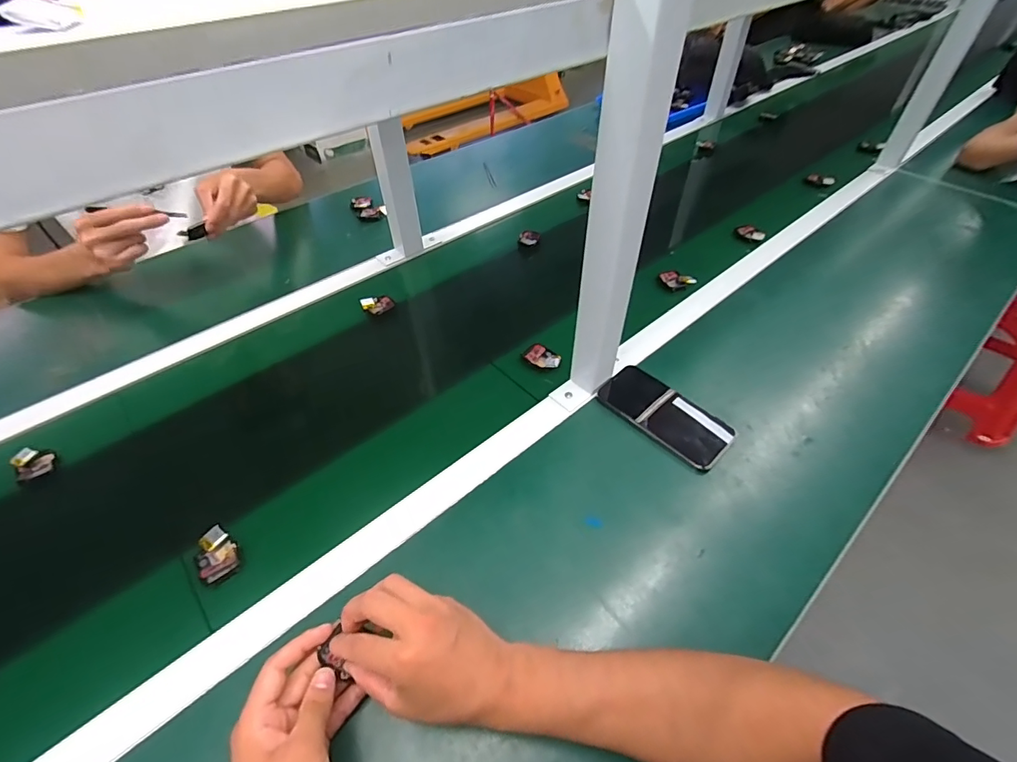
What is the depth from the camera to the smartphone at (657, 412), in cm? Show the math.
Opposite edges: (610, 377), (722, 454)
Actual span across the view: about 16.7 cm
Apparent span = sqrt((722 - 610)^2 + (454 - 377)^2) = 136 px
Focal length: about 460 px
Depth = focal length * actual span / apparent span = 460 * 16.7 / 136 = 56.5 cm
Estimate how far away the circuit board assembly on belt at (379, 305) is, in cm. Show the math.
Opposite edges: (361, 308), (395, 303)
Actual span across the view: about 5.4 cm
Apparent span = sqrt((395 - 361)^2 + (308 - 303)^2) = 34 px
Depth = focal length * actual span / apparent span = 460 * 5.4 / 34 = 73.1 cm
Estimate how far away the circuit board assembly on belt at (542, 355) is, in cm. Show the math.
Opposite edges: (528, 349), (558, 367)
Actual span across the view: about 4.9 cm
Apparent span = sqrt((558 - 528)^2 + (367 - 349)^2) = 35 px
Depth = focal length * actual span / apparent span = 460 * 4.9 / 35 = 64.4 cm
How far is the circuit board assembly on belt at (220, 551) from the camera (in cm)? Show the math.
Opposite edges: (216, 524), (216, 582)
Actual span across the view: about 5.8 cm
Apparent span = 582 - 524 = 58 px
Depth = focal length * actual span / apparent span = 460 * 5.8 / 58 = 46.0 cm
